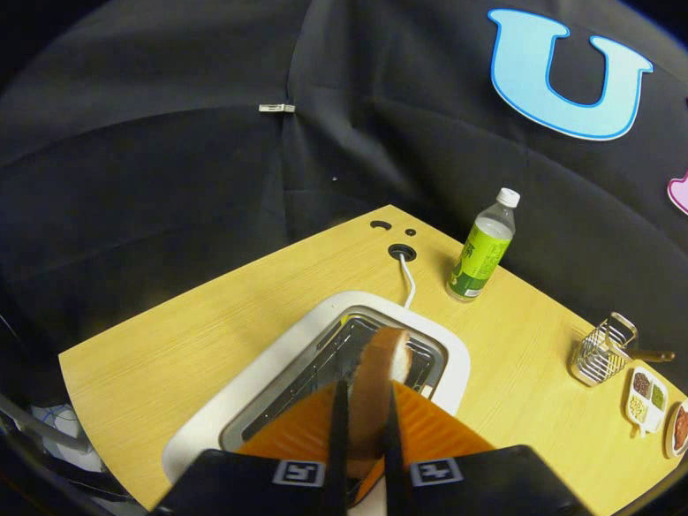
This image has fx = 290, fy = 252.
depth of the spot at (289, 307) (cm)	40.4
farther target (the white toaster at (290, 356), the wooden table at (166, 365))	wooden table
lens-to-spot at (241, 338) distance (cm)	35.1
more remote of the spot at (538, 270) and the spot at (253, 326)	spot at (538, 270)
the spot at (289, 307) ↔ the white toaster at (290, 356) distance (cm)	24.2
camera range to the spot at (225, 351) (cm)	33.2
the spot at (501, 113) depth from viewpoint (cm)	43.3
